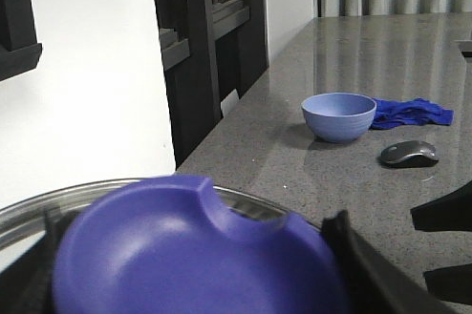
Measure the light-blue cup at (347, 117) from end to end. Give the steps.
Real size ~ 13.2 cm
Endpoints: (304, 117), (374, 117)
Size in the image = 374 - 304 = 70 px
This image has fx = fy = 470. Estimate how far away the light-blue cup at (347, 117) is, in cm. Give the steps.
Distance from the camera = focal length * real size / size in the image = 470 * 13.2 / 70 = 88.6 cm
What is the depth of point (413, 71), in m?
1.408
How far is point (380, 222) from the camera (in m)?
0.683
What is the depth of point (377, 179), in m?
0.802
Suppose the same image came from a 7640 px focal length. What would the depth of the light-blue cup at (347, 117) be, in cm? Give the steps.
Distance from the camera = focal length * real size / size in the image = 7640 * 13.2 / 70 = 1440.7 cm
